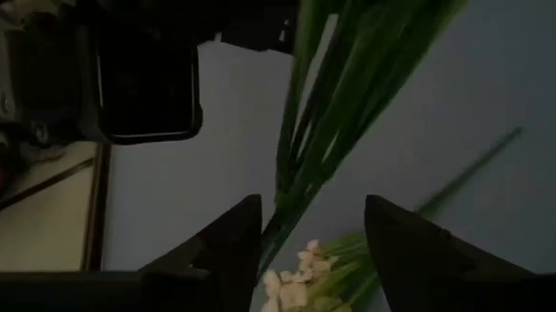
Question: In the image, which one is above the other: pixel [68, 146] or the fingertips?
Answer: pixel [68, 146]

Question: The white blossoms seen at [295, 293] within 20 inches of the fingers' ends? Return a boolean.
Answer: true

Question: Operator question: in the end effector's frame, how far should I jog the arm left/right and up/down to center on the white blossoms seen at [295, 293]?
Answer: left by 0.3 inches; down by 6.7 inches

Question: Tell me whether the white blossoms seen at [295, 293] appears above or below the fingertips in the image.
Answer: below

